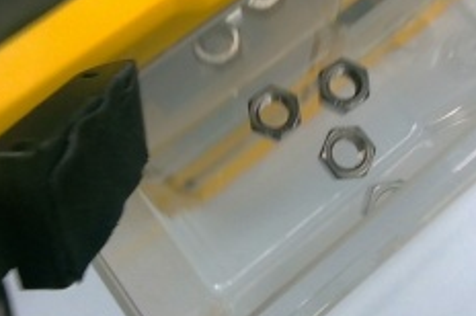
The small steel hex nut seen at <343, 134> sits 42 centimeters from the camera.
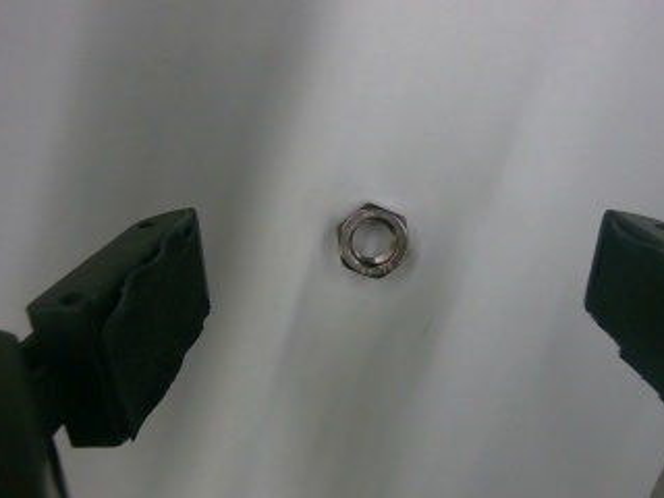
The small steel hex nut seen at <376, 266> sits 14 centimeters from the camera.
